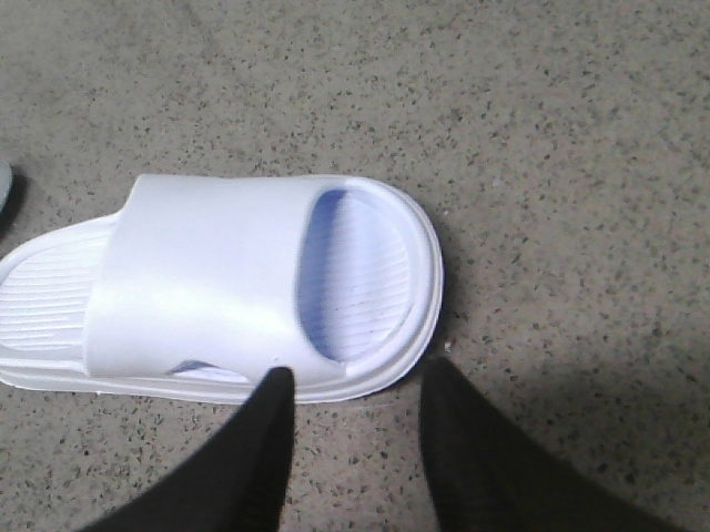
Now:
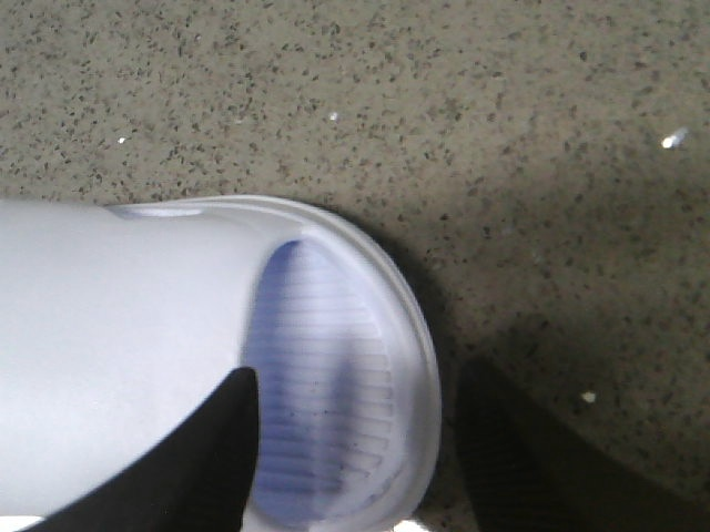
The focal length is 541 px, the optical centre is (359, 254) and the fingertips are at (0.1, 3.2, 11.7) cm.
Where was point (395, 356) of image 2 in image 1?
[411, 255]
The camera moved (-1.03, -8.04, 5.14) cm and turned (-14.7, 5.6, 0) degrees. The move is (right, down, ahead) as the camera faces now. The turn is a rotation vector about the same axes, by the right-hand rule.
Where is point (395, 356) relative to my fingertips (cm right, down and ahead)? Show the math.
In image 1: (411, 255)
Lens distortion: small
Corrected for the turn = (411, 255) rotated by (14.7, -5.6, 0) degrees = (359, 113)
Shift in y = 113 - 356 = -243 px
Pixels from centre = 113 - 254 = -141 px
Depth = (focal length * move down - pixels from centre * move ahead) / shift = (541 * (-8.04) - (-141) * 5.14) / (-243) = (-4349.64 - (-724.74)) / (-243) = -3624.9 / (-243) = 14.9 cm
Right of the camera = (x - centre x) * depth / focal length = (395 - 359) * 14.9 / 541 = 1.0 cm
Down from the camera = (y - centre y) * depth / focal length = (356 - 254) * 14.9 / 541 = 2.8 cm
Offset = (right, down, depth) - fingertips = (1.0, 2.8, 14.9) - (0.1, 3.2, 11.7) = (0.9, -0.4, 3.2) cm
Would the fingertips close on that exact spot? no
